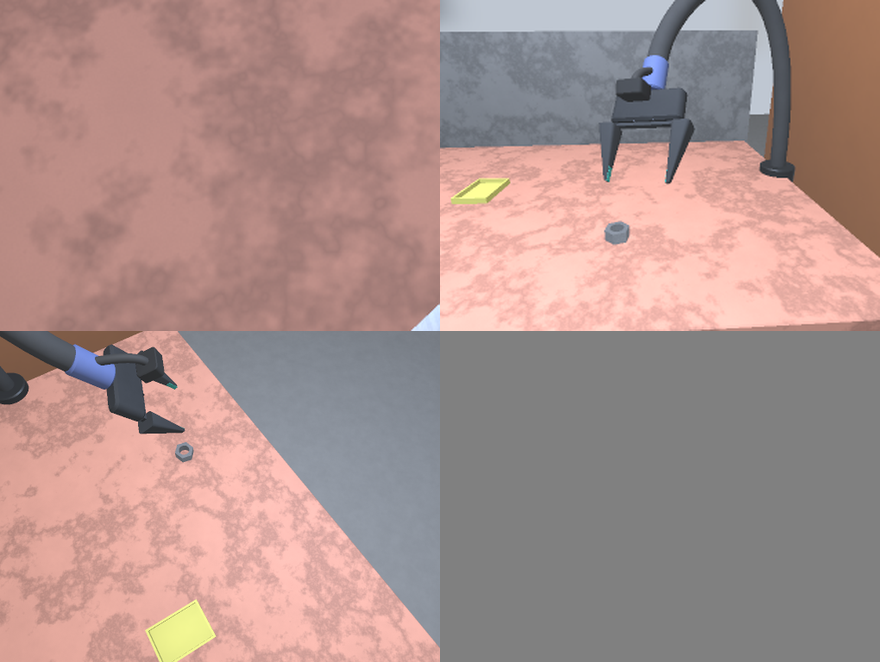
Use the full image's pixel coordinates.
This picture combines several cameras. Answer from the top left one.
lens-to-spot at (332, 100) distance = 26cm
camera range to the spot at (52, 40) = 28cm
the spot at (53, 272) range from camera = 26cm
the spot at (163, 299) distance to camera = 25cm
the spot at (280, 145) range from camera = 26cm
the spot at (163, 299) distance from the spot at (52, 40) = 10cm
